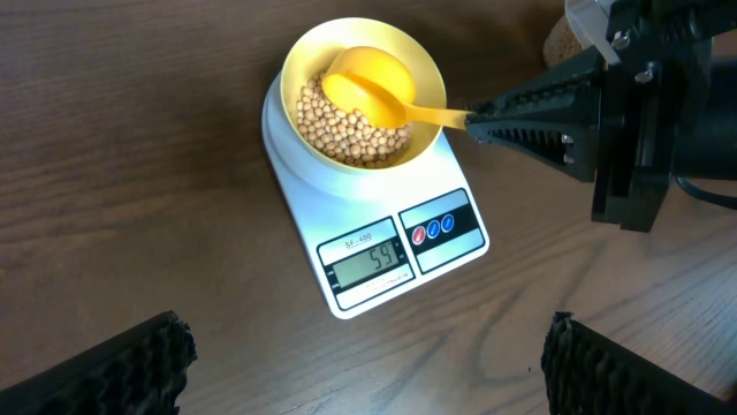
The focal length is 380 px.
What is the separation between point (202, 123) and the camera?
0.31m

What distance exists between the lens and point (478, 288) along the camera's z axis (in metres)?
0.33

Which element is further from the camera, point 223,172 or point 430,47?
point 430,47

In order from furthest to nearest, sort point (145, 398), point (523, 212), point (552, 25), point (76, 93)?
1. point (552, 25)
2. point (523, 212)
3. point (76, 93)
4. point (145, 398)

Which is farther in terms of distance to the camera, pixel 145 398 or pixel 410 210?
pixel 410 210

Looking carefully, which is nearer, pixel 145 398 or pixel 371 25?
pixel 145 398

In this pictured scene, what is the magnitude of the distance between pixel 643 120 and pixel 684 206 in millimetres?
338

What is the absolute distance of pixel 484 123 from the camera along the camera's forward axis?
22.2 cm

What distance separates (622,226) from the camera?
0.20 metres

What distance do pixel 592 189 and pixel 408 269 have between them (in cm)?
22.9

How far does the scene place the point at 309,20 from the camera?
362 millimetres

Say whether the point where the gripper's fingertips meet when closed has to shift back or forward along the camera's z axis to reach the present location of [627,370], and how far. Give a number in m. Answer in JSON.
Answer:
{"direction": "back", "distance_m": 0.027}

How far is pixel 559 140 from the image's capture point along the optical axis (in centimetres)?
22.0

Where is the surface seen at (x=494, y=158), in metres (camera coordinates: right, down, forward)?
(0.122, -0.050, 0.372)

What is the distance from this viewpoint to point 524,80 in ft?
1.33

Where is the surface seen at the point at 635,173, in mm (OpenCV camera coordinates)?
(117, -15, 164)

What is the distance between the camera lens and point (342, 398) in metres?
0.29

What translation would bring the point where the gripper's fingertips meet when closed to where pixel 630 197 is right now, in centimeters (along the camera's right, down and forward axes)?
(12.6, -3.9, 8.3)

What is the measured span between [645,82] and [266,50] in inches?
11.70

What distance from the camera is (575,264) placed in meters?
0.36

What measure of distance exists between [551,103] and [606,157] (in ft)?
0.13

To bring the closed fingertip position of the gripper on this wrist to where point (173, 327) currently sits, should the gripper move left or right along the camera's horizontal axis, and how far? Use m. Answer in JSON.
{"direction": "left", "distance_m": 0.046}

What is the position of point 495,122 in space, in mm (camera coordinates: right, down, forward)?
(72, -49, 215)

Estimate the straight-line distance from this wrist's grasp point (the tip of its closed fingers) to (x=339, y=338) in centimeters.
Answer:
21.5

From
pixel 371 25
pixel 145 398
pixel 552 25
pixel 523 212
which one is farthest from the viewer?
pixel 552 25

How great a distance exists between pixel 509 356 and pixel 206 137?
321 millimetres

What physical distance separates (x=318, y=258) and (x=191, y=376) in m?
0.12
